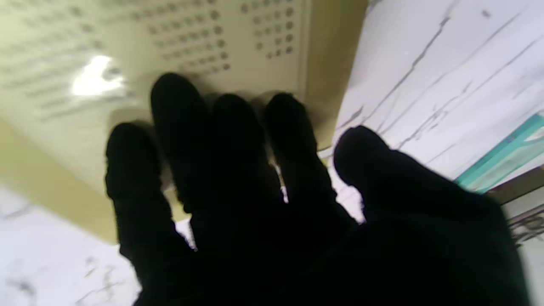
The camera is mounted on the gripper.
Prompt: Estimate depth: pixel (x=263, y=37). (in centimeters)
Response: Approximately 9.1 centimeters

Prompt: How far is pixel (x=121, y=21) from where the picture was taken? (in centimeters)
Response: Approximately 7.3 centimeters

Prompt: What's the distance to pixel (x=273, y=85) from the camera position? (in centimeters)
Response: Approximately 10.6 centimeters

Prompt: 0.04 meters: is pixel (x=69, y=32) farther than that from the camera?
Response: Yes

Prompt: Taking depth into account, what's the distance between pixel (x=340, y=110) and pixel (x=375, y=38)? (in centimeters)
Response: Approximately 4.1 centimeters

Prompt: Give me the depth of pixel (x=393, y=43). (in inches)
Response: Approximately 4.4 inches

